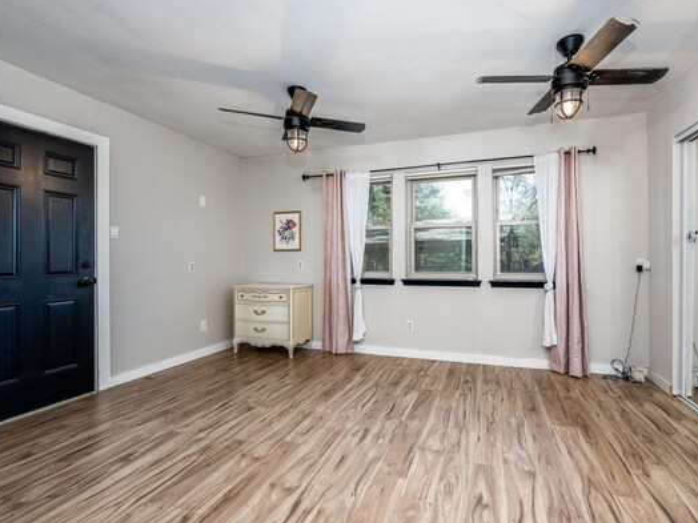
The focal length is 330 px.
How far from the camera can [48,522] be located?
1587 millimetres

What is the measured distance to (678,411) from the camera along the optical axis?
7.40 feet

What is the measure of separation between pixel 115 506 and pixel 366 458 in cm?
122

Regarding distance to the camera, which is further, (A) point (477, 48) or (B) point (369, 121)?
(B) point (369, 121)

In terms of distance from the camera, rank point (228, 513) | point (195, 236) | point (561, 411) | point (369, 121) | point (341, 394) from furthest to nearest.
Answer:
1. point (195, 236)
2. point (369, 121)
3. point (341, 394)
4. point (561, 411)
5. point (228, 513)

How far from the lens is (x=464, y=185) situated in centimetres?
370

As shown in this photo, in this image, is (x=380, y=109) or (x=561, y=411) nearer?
(x=561, y=411)

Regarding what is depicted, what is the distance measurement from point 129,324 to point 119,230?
2.89ft

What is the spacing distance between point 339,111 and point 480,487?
3.06 m

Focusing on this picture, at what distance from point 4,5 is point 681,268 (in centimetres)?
480

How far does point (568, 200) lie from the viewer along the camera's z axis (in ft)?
10.1

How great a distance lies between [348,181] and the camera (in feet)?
13.1

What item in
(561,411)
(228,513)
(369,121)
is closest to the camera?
(228,513)

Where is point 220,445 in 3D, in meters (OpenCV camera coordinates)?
(-0.78, 1.13, 2.14)

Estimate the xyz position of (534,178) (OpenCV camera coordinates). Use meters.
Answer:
(1.92, -0.85, 3.27)

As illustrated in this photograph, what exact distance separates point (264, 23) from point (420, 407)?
2.79 metres

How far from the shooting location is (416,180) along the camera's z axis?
3911mm

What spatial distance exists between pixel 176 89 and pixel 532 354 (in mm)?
4099

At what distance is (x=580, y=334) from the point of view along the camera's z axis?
301 centimetres

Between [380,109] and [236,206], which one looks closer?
[380,109]

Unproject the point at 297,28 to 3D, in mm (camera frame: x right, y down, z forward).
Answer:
(-296, -1402, 2029)

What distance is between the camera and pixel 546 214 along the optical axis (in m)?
3.17

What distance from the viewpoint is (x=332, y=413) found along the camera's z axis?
2508 millimetres
